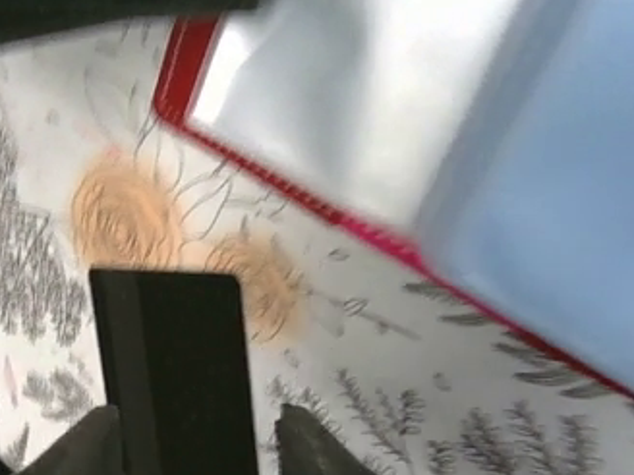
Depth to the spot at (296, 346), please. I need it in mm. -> Approximately 185 millimetres.
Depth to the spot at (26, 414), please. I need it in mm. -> Approximately 242 millimetres.
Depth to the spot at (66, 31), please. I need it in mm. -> Approximately 149 millimetres.
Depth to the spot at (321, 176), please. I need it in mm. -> Approximately 168 millimetres.
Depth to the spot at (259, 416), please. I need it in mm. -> Approximately 194 millimetres.
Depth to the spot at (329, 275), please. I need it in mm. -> Approximately 177 millimetres.
